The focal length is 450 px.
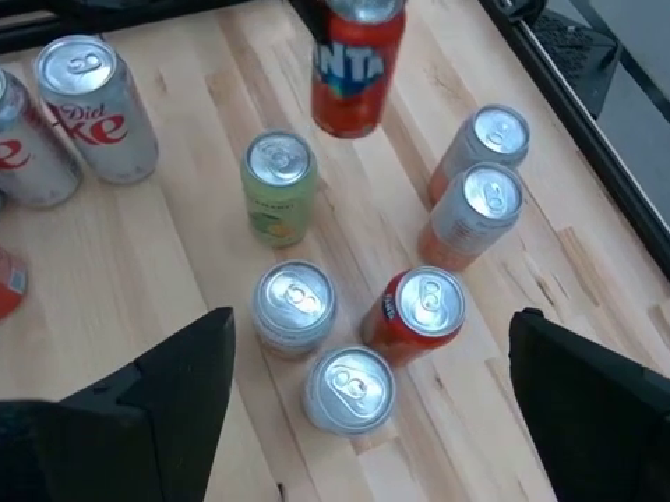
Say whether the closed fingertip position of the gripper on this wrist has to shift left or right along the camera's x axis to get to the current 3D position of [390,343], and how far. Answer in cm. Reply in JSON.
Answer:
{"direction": "right", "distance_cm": 3.5}

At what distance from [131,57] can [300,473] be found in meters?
0.50

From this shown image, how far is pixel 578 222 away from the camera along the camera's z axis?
1.719 feet

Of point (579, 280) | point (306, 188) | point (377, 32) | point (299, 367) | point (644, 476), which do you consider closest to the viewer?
point (644, 476)

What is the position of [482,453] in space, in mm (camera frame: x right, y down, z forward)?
(138, 191, 419)

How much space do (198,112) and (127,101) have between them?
0.18 metres

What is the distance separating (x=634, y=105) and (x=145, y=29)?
6.568ft

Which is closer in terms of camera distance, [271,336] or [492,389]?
[271,336]

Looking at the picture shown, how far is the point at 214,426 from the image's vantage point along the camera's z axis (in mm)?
85

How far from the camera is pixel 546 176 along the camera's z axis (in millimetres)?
543

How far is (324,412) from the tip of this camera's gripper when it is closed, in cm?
21.5

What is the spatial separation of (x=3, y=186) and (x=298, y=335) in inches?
10.90

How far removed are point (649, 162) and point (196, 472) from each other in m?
2.13

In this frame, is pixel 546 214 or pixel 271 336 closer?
pixel 271 336

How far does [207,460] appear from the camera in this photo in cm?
8.2

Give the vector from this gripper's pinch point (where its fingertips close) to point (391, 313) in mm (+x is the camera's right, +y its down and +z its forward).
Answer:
(32, 28, 232)

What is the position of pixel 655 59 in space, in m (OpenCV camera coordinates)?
(1.417, -0.849, 1.965)

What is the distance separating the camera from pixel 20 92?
1.076 feet

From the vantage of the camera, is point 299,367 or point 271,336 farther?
point 299,367

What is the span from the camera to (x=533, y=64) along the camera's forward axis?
593 mm

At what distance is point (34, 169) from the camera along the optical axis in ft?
1.19

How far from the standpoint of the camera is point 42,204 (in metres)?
0.40

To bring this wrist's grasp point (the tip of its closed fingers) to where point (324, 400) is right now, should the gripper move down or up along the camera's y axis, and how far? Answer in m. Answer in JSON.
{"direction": "down", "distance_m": 0.083}

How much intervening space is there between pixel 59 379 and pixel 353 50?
0.34 metres

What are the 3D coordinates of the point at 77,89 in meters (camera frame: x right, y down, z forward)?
(-0.185, -0.116, 0.320)

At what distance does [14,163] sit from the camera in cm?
34.6

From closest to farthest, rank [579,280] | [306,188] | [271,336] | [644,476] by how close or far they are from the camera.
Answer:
[644,476] < [271,336] < [306,188] < [579,280]
